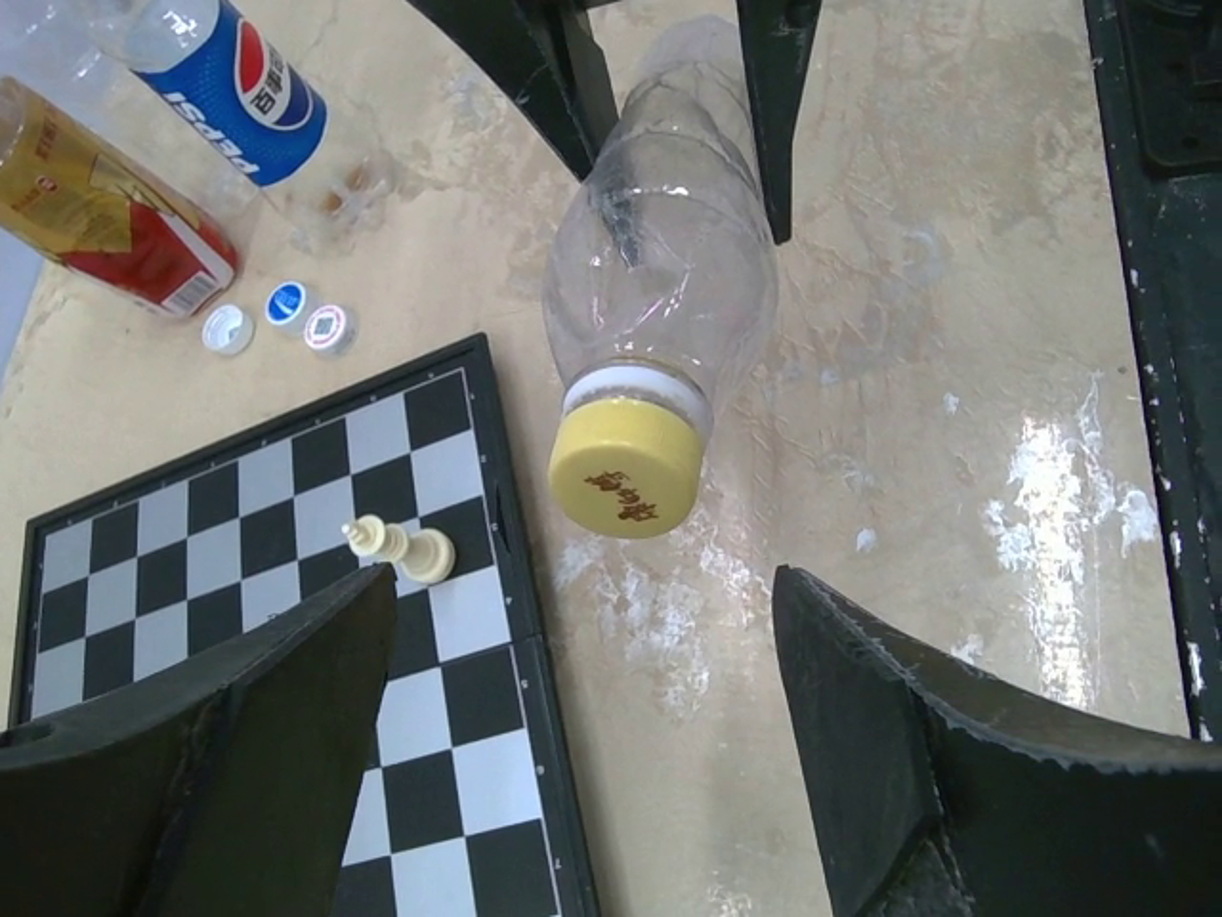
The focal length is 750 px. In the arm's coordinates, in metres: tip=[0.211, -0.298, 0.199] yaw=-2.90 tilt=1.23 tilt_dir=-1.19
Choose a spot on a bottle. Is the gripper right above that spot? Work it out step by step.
Bottle: pixel (659, 281)
Spot straight below the gripper: (754, 671)
Gap right in the image ≈ 0.020 m (measured parallel to the ground, though from here the point appears left of the landing spot)
Gap up in the image ≈ 0.061 m
Image right, in the arm's axes = (cos(yaw), sin(yaw)) = (cos(-2.90), sin(-2.90)) = (-0.971, -0.239)
Image up, in the arm's axes = (-sin(yaw), cos(yaw)) = (0.239, -0.971)
Move = gap right · image right + gap up · image up = 0.020 · (-0.971, -0.239) + 0.061 · (0.239, -0.971) = (-0.005, -0.064) m
Target = tip + move = (0.211, -0.298) + (-0.005, -0.064) = (0.206, -0.362) m
Length of the move = √((-0.005)² + (-0.064)²) = 0.064 m
Lined up (within 0.02 m)? 0.064 ≥ 0.02, so no
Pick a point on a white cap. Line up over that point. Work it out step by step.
White cap: pixel (226, 325)
Spot straight below the gripper: (754, 671)
Gap right in the image ≈ -0.315 m
Gap up in the image ≈ 0.216 m
Image right, in the arm's axes = (cos(yaw), sin(yaw)) = (cos(-2.90), sin(-2.90)) = (-0.971, -0.239)
Image up, in the arm's axes = (-sin(yaw), cos(yaw)) = (0.239, -0.971)
Move = gap right · image right + gap up · image up = -0.315 · (-0.971, -0.239) + 0.216 · (0.239, -0.971) = (0.357, -0.134) m
Target = tip + move = (0.211, -0.298) + (0.357, -0.134) = (0.568, -0.432) m
Length of the move = √(0.357² + (-0.134)²) = 0.381 m
Lined up already (within 0.02 m)? 0.381 ≥ 0.02, so no
